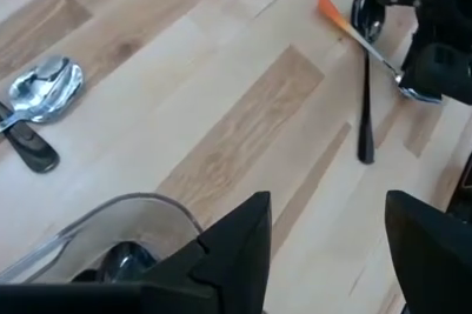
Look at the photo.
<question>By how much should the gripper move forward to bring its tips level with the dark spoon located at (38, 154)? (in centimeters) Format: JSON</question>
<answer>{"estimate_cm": 14.8}</answer>
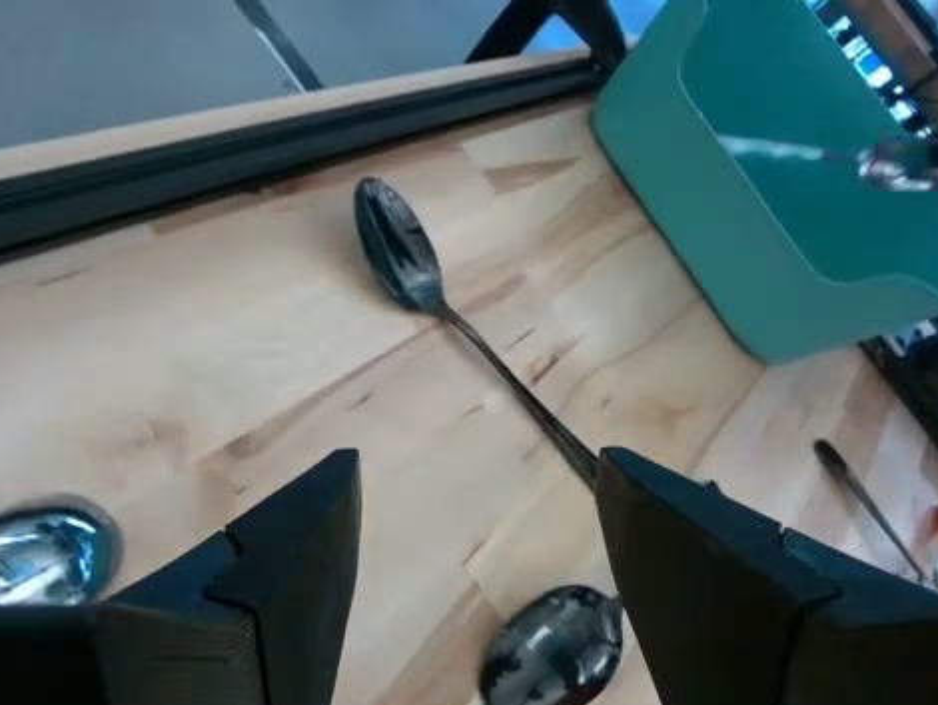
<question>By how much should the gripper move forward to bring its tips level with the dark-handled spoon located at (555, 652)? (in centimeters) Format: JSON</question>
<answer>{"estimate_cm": 9.8}</answer>
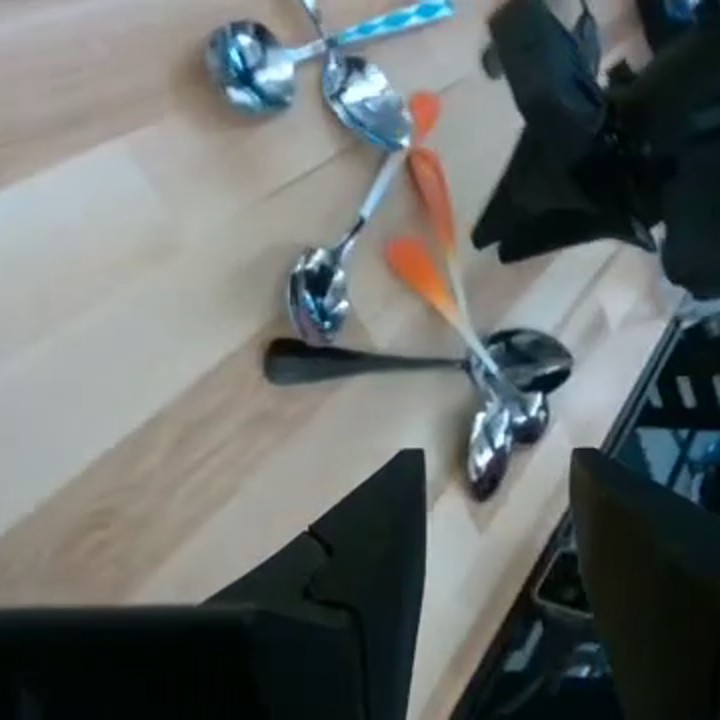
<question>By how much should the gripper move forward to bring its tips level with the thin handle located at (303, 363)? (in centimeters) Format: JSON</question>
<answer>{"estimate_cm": 17.5}</answer>
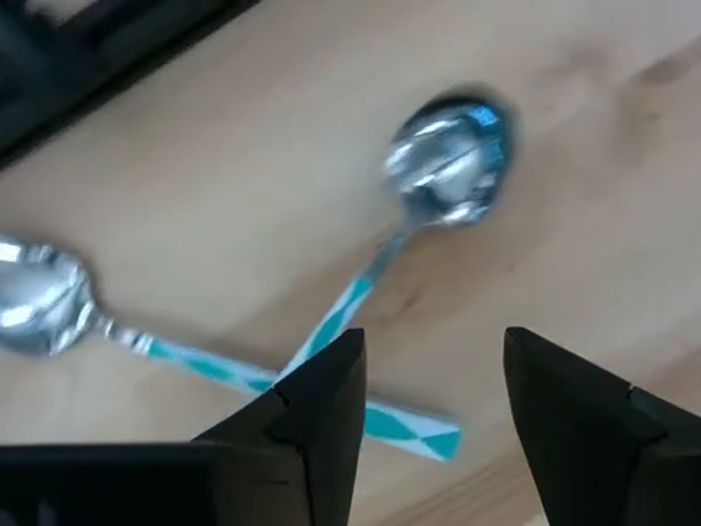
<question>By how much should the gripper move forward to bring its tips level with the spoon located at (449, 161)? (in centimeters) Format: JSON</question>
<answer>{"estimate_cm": 7.7}</answer>
